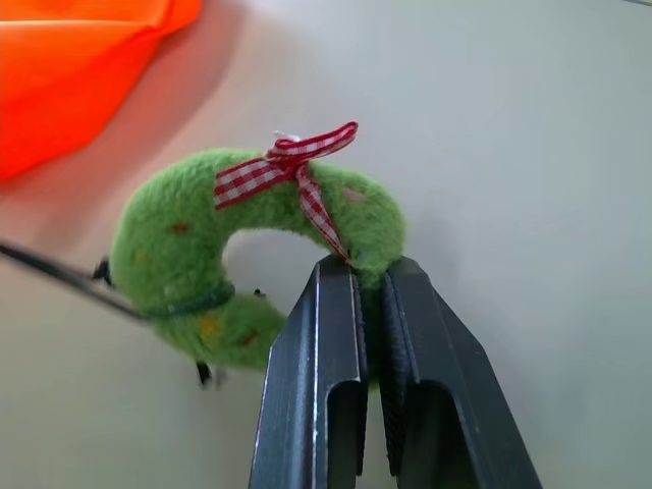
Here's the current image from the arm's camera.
> what depth is the point at (194,311) at
Answer in cm.
9cm.
> what depth is the point at (92,143) at
Answer in cm.
17cm.
> what depth is the point at (330,268) at
Answer in cm.
9cm.
> what depth is the point at (94,30) at
Answer in cm.
15cm.
> what depth is the point at (259,350) at
Answer in cm.
9cm.
